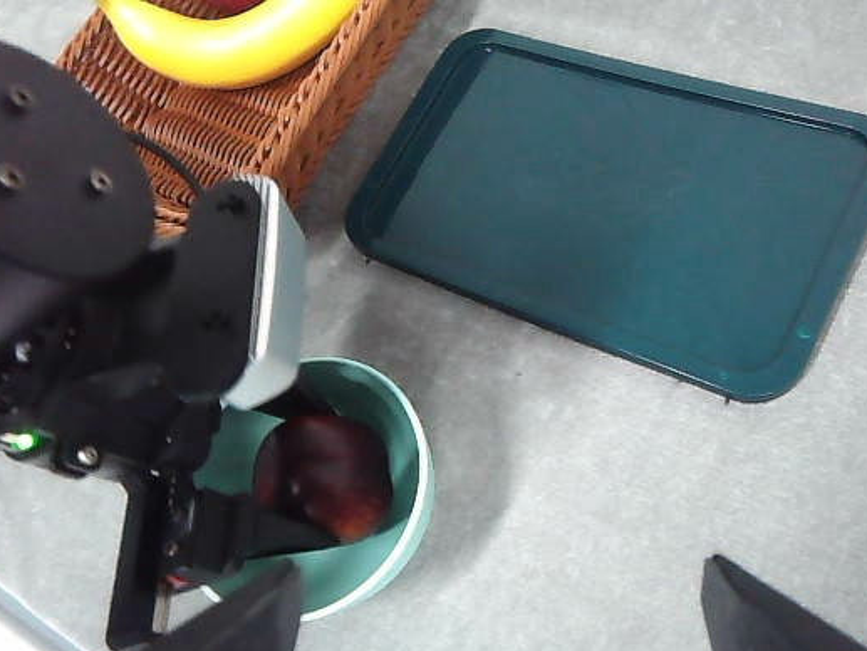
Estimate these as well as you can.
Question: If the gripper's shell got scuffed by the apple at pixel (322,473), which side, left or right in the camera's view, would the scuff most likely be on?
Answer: left

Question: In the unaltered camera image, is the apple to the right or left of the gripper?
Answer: left

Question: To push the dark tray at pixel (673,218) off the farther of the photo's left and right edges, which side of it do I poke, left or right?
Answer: right

